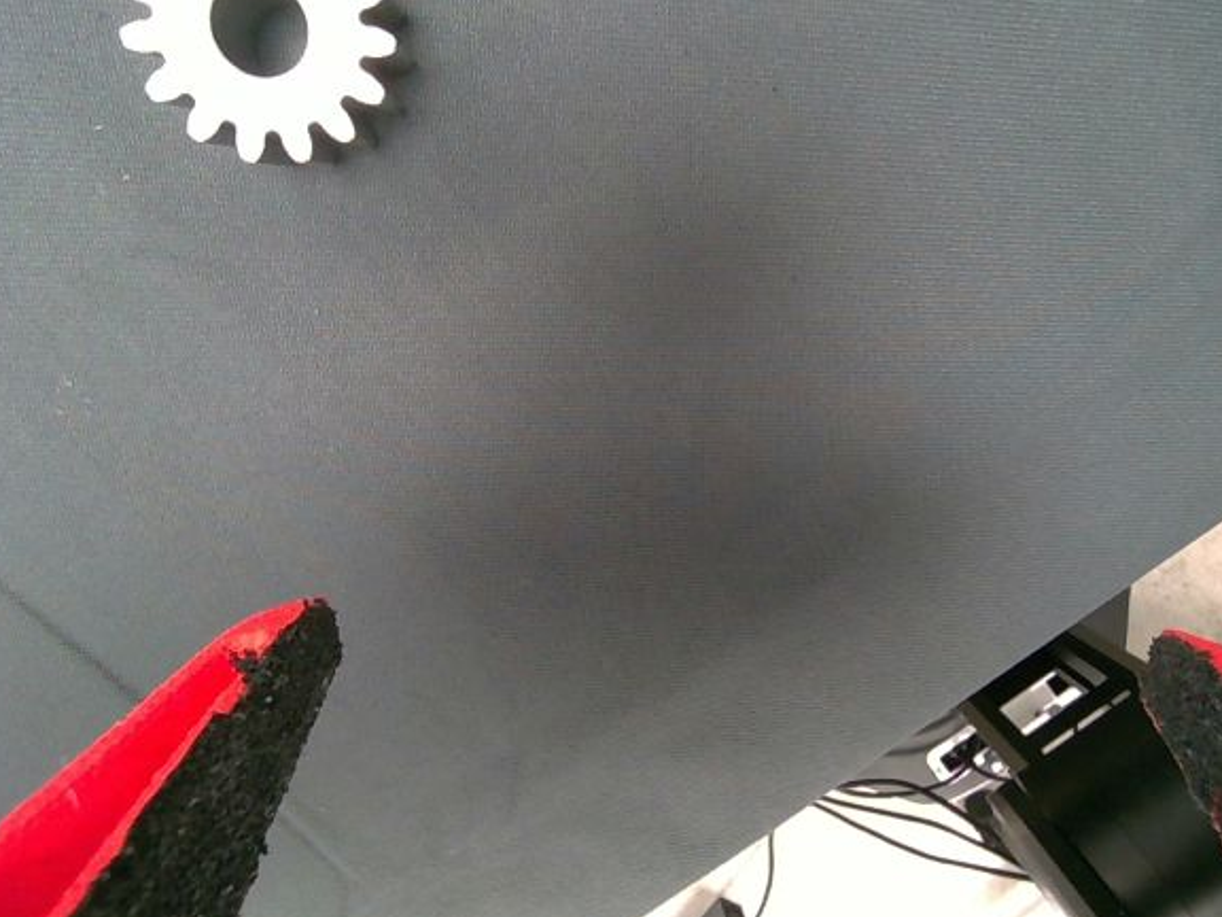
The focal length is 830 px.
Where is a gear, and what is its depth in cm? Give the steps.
Location: (302, 98)
Edge pixels: (126, 46), (395, 46)
Span in pixels = 395 − 126 = 269 px
Real span ≈ 4.1 cm
Distance = focal length × real span ÷ span in pixels = 830 × 4.1 ÷ 269 = 12.7 cm
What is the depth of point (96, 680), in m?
0.18
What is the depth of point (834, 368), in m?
0.19
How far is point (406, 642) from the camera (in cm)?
19.2
